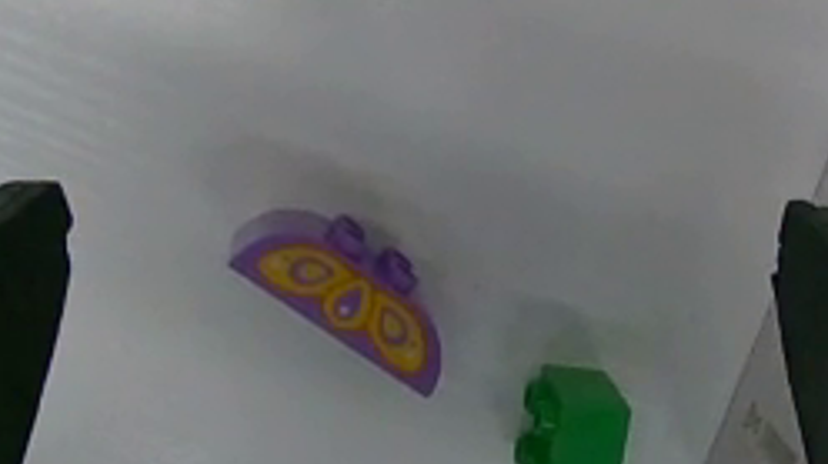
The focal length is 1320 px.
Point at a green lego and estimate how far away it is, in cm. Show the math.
Pixel: (575, 432)
Opposite edges: (524, 432), (623, 449)
Span in pixels = √((623 - 524)² + (449 - 432)²) = 100 px
True span ≈ 2.8 cm
Distance from the camera = focal length · true span / span in pixels = 1320 · 2.8 / 100 = 37.0 cm
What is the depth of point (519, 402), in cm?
37.8
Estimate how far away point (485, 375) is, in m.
0.375
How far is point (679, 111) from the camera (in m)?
0.375
